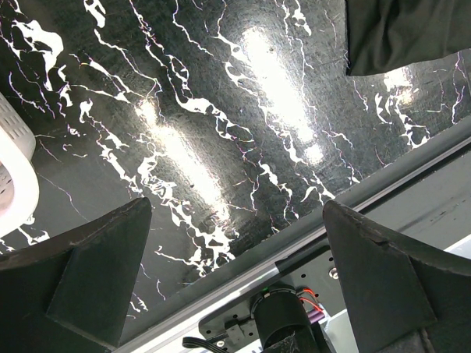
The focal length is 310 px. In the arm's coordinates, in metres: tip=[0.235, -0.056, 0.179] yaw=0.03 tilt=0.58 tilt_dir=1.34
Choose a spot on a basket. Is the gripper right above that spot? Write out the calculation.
Basket: pixel (14, 183)
Going straight down, the gripper lands at: (211, 136)
Gap right in the picture ≈ -0.134 m
Gap up in the picture ≈ -0.005 m
Picture right, in the arm's axes = (cos(yaw), sin(yaw)) = (cos(0.03), sin(0.03)) = (1.000, 0.030)
Picture up, in the arm's axes = (-sin(yaw), cos(yaw)) = (-0.030, 1.000)
Move = gap right · picture right + gap up · picture up = -0.134 · (1.000, 0.030) + (-0.005) · (-0.030, 1.000) = (-0.134, -0.009) m
New position = tip + move = (0.235, -0.056) + (-0.134, -0.009) = (0.101, -0.065) m
Length of the move = √((-0.134)² + (-0.009)²) = 0.134 m
Lined up (within 0.02 m)? 0.134 ≥ 0.02, so no
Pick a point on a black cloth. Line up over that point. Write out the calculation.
Black cloth: pixel (405, 22)
Going straight down, the gripper lands at: (211, 136)
Gap right in the picture ≈ 0.183 m
Gap up in the picture ≈ 0.112 m
Picture right, in the arm's axes = (cos(yaw), sin(yaw)) = (cos(0.03), sin(0.03)) = (1.000, 0.030)
Picture up, in the arm's axes = (-sin(yaw), cos(yaw)) = (-0.030, 1.000)
Move = gap right · picture right + gap up · picture up = 0.183 · (1.000, 0.030) + 0.112 · (-0.030, 1.000) = (0.180, 0.117) m
New position = tip + move = (0.235, -0.056) + (0.180, 0.117) = (0.415, 0.061) m
Length of the move = √(0.180² + 0.117²) = 0.215 m
Lined up to begin with (within 0.02 m)? 0.215 ≥ 0.02, so no
